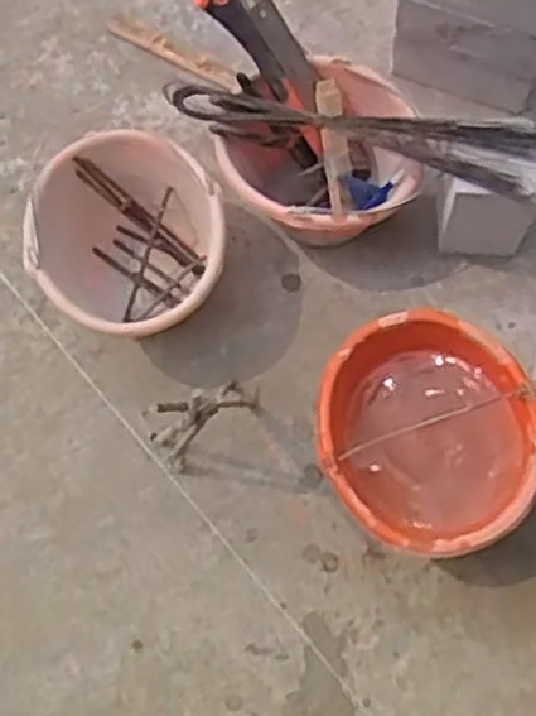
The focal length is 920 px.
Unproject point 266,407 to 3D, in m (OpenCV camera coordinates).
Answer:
(0.000, 0.060, 1.214)

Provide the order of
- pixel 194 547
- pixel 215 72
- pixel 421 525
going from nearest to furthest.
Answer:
1. pixel 421 525
2. pixel 194 547
3. pixel 215 72

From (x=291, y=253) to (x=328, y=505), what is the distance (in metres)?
0.334

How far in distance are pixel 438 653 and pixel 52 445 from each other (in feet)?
1.732

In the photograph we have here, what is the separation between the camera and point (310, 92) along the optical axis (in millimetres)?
1135

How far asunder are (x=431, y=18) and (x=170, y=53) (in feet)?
1.359

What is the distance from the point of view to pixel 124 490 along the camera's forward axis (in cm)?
119.7

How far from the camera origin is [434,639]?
44.80 inches

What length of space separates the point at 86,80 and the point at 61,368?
0.435m

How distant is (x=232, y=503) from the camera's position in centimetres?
118.8

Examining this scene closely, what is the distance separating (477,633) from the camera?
1135mm

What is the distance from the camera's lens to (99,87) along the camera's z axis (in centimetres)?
134.7

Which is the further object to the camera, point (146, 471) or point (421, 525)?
point (146, 471)

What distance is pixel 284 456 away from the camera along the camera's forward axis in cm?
119.4

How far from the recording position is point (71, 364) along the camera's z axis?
1.232m

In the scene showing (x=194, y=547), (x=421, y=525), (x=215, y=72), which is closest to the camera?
(x=421, y=525)

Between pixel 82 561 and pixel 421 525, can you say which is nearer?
pixel 421 525

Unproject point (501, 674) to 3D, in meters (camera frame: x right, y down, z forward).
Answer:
(0.269, 0.356, 1.118)

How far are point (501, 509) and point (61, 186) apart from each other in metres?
0.653

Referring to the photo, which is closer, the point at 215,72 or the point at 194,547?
the point at 194,547

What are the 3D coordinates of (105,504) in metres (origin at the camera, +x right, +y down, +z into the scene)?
(-0.196, 0.173, 1.197)

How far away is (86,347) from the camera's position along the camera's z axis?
48.98 inches

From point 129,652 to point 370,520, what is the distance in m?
0.339
